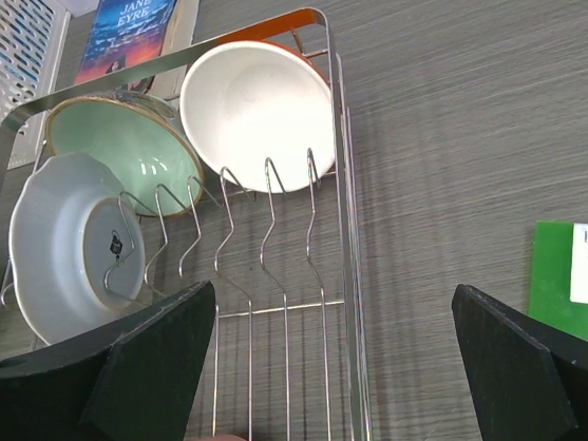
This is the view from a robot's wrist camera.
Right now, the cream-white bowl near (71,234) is 0.208 meters from the gripper tips.
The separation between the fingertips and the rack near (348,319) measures 0.063 meters.
